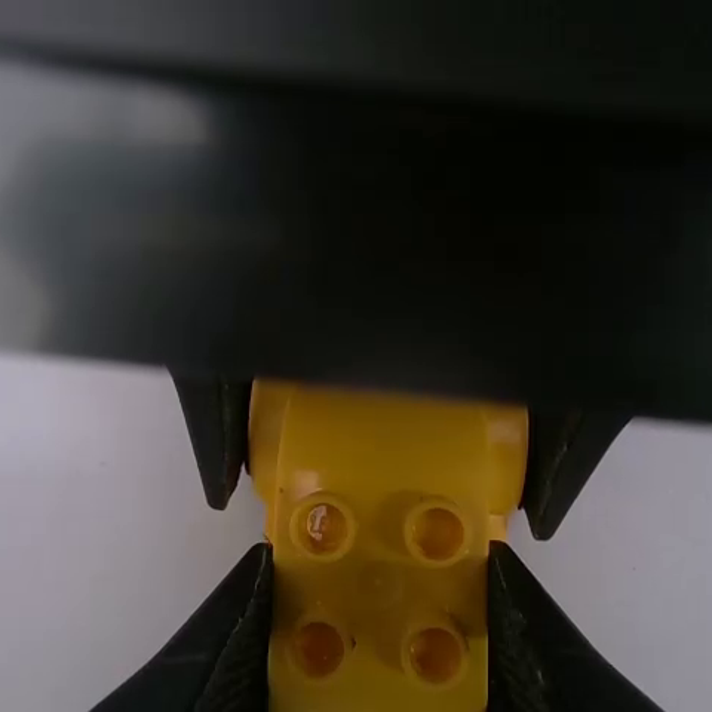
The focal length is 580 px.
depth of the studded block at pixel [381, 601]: 80 mm
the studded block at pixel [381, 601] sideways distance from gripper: Right by 2 mm
